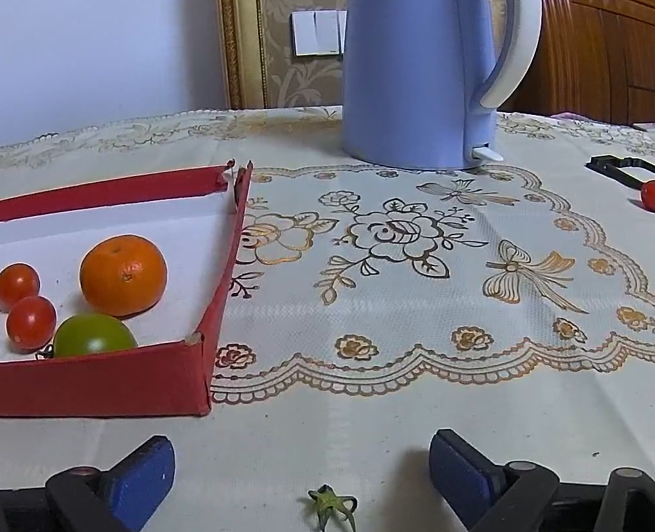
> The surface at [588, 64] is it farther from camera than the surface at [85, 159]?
yes
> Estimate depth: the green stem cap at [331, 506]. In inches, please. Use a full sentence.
From where the picture was taken, the green stem cap at [331, 506] is about 5.5 inches away.
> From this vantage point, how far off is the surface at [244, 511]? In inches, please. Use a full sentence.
The camera sees the surface at [244, 511] at a depth of 5.5 inches.
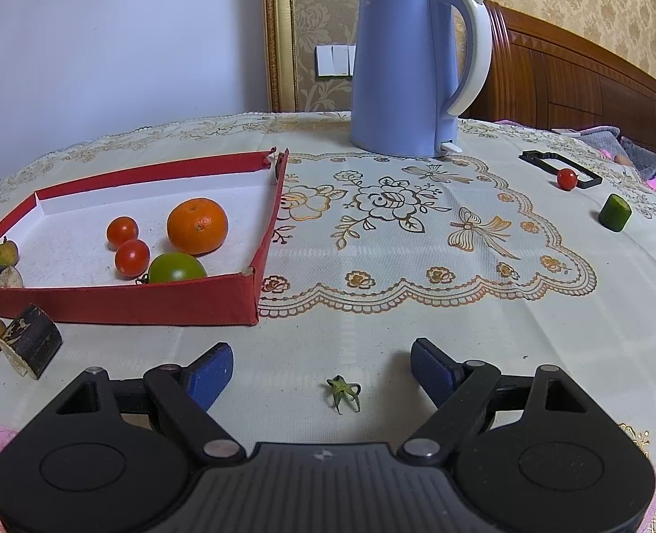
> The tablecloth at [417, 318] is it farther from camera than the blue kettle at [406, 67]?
no
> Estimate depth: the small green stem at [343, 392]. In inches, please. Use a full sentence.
From where the picture was taken, the small green stem at [343, 392] is about 5.8 inches away.
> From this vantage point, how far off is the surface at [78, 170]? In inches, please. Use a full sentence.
The camera sees the surface at [78, 170] at a depth of 17.9 inches.
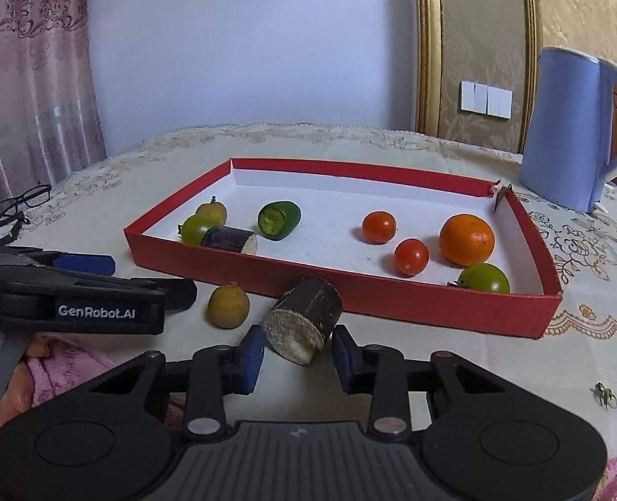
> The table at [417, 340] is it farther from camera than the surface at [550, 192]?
no
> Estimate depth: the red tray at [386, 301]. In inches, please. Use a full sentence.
From where the picture was taken, the red tray at [386, 301] is about 7.0 inches away.
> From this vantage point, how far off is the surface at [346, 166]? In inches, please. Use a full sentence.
The camera sees the surface at [346, 166] at a depth of 13.3 inches.
